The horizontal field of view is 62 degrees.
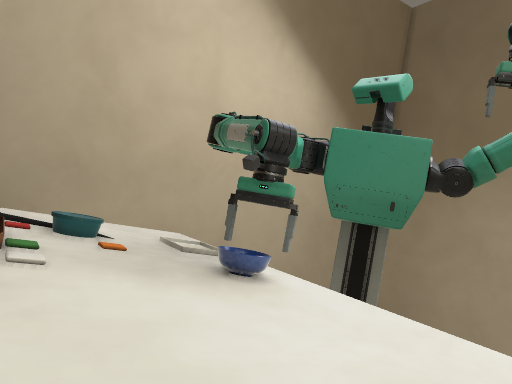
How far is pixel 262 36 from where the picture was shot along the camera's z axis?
2685mm

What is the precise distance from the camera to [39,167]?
82.21 inches

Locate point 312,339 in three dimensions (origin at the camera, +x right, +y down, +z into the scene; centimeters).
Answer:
(6.2, 16.1, 46.7)

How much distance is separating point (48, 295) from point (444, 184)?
1228 millimetres

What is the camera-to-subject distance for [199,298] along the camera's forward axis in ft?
1.860

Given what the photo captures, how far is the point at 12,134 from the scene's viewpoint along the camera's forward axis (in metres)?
2.024

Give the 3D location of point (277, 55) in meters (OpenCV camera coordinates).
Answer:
(0.138, -0.876, 2.748)

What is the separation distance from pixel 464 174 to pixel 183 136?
5.146 feet

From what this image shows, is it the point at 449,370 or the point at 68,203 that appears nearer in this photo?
the point at 449,370

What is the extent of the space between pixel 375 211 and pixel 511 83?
532mm

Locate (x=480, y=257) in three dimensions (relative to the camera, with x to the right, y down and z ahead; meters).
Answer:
(1.326, 0.387, 2.530)

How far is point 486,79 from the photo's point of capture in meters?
2.708

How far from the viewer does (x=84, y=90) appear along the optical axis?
2.175m

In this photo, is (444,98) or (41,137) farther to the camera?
(444,98)

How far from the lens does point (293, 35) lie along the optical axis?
2.803 m

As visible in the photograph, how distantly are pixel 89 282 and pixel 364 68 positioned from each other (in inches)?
116.47

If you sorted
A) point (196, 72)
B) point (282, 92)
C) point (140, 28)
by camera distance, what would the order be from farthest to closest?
point (282, 92) > point (196, 72) > point (140, 28)

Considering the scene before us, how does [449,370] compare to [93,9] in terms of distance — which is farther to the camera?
[93,9]

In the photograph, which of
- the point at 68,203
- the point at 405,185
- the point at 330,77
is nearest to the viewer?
the point at 405,185

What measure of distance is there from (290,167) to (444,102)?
1980 mm

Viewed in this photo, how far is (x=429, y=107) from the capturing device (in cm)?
304.2

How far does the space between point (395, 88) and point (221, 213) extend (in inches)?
57.62

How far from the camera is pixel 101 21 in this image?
2.200 meters
